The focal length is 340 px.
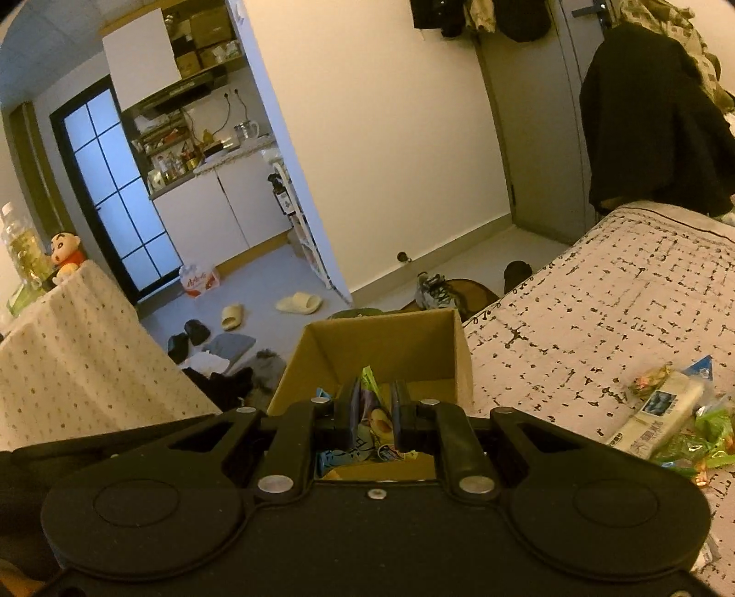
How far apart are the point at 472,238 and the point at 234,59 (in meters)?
2.04

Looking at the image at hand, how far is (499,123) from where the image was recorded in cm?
133.4

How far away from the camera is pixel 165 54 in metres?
1.50

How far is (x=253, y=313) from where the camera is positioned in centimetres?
160.2

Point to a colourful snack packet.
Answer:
(375,420)

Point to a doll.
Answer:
(66, 259)

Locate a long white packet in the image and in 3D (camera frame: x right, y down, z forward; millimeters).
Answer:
(661, 413), at (230, 91, 195)

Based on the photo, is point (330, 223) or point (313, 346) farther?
point (330, 223)

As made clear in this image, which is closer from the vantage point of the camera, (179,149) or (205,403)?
(205,403)

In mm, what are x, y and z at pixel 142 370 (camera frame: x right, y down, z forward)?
(-413, 121, 492)

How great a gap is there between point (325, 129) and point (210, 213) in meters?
1.35

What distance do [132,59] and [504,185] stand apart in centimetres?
248.6

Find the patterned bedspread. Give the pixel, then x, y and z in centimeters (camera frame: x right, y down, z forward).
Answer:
(597, 312), at (26.4, 1.3, 35.0)

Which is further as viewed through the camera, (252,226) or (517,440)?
(252,226)

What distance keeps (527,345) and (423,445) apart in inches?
12.04

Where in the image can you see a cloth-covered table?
(77, 358)

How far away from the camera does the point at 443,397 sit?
327 mm

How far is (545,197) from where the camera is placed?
132.6 cm

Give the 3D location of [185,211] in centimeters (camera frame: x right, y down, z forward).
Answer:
(-127.1, -59.7, 197.0)

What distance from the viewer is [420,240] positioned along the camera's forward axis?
141.4 cm

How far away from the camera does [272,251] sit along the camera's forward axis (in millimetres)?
2273

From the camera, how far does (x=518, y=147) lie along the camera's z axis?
1.31 meters
